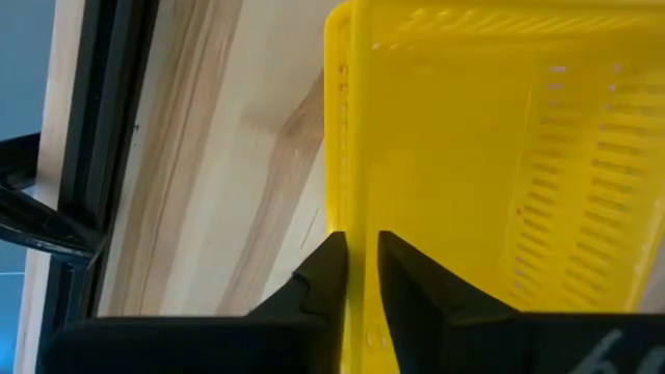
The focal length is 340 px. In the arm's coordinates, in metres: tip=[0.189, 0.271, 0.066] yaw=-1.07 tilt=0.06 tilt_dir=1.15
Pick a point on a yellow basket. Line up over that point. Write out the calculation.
Yellow basket: at (495, 102)
Going straight down, the gripper lands at: (359, 183)
Gap right in the picture ~ 0.061 m
Gap up in the picture ~ 0.043 m
Picture right, in the arm's axes = (cos(yaw), sin(yaw)) = (cos(-1.07), sin(-1.07)) = (0.480, -0.877)
Picture up, in the arm's axes = (-sin(yaw), cos(yaw)) = (0.877, 0.480)
Move = gap right * picture right + gap up * picture up = 0.061 * (0.480, -0.877) + 0.043 * (0.877, 0.480) = (0.067, -0.033) m
New position = tip + move = (0.189, 0.271) + (0.067, -0.033) = (0.256, 0.238) m
Distance to move = sqrt(0.067**2 + (-0.033)**2) = 0.075 m
Already lined up (within 0.02 m)? 0.075 >= 0.02, so no
